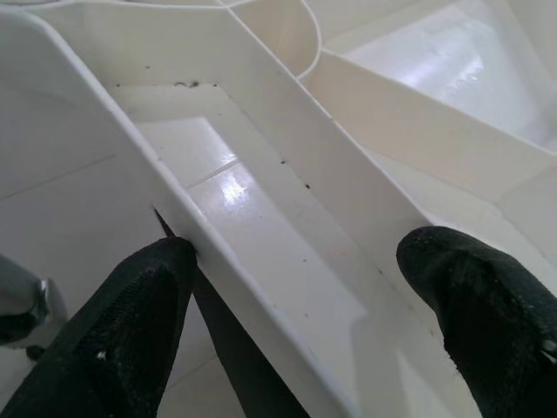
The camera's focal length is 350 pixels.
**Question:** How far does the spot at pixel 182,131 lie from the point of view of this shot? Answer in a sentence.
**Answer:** Seen from the camera, the spot at pixel 182,131 lies at a depth of 14.5 centimetres.

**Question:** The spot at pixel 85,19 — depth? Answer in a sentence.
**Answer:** The estimated depth of the spot at pixel 85,19 from the camera is 11.0 centimetres.

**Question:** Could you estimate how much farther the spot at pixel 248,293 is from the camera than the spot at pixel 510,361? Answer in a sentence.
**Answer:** With the spot at pixel 510,361 set to zero depth, the spot at pixel 248,293 sits at 2.3 centimetres.

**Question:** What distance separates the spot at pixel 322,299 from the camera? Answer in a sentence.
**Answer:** The spot at pixel 322,299 is at a depth of 12.9 centimetres.

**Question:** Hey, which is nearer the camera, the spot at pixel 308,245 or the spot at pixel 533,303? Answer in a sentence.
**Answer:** In the comparison between the spot at pixel 308,245 and the spot at pixel 533,303, the closer to the camera is the spot at pixel 533,303.

